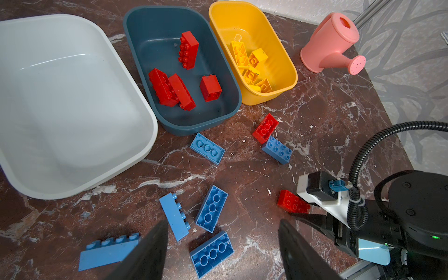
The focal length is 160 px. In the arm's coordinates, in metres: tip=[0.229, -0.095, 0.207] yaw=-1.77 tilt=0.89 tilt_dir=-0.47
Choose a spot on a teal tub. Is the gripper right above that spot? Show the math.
Teal tub: at (155, 29)
Spot straight below the gripper: (186, 215)
Gap right in the image ≈ -0.094 m
Gap up in the image ≈ 0.340 m
Image right, in the arm's axes = (cos(yaw), sin(yaw)) = (cos(-1.77), sin(-1.77)) = (-0.198, -0.980)
Image up, in the arm's axes = (-sin(yaw), cos(yaw)) = (0.980, -0.198)
Move = gap right × image right + gap up × image up = -0.094 × (-0.198, -0.980) + 0.340 × (0.980, -0.198) = (0.352, 0.025) m
Goal = tip + move = (0.229, -0.095) + (0.352, 0.025) = (0.581, -0.070) m
Distance to move = √(0.352² + 0.025²) = 0.353 m
Lined up (within 0.02 m)? 0.353 ≥ 0.02, so no
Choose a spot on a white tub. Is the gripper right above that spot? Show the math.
White tub: at (61, 97)
Spot straight below the gripper: (186, 215)
Gap right in the image ≈ -0.217 m
Gap up in the image ≈ 0.171 m
Image right, in the arm's axes = (cos(yaw), sin(yaw)) = (cos(-1.77), sin(-1.77)) = (-0.198, -0.980)
Image up, in the arm's axes = (-sin(yaw), cos(yaw)) = (0.980, -0.198)
Move = gap right × image right + gap up × image up = -0.217 × (-0.198, -0.980) + 0.171 × (0.980, -0.198) = (0.211, 0.179) m
Goal = tip + move = (0.229, -0.095) + (0.211, 0.179) = (0.440, 0.084) m
Distance to move = √(0.211² + 0.179²) = 0.277 m
Lined up (within 0.02 m)? 0.277 ≥ 0.02, so no
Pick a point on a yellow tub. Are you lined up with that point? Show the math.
Yellow tub: at (279, 48)
Spot straight below the gripper: (186, 215)
Gap right in the image ≈ 0.197 m
Gap up in the image ≈ 0.360 m
Image right, in the arm's axes = (cos(yaw), sin(yaw)) = (cos(-1.77), sin(-1.77)) = (-0.198, -0.980)
Image up, in the arm's axes = (-sin(yaw), cos(yaw)) = (0.980, -0.198)
Move = gap right × image right + gap up × image up = 0.197 × (-0.198, -0.980) + 0.360 × (0.980, -0.198) = (0.314, -0.264) m
Goal = tip + move = (0.229, -0.095) + (0.314, -0.264) = (0.543, -0.359) m
Distance to move = √(0.314² + (-0.264)²) = 0.410 m
Lined up (within 0.02 m)? 0.410 ≥ 0.02, so no
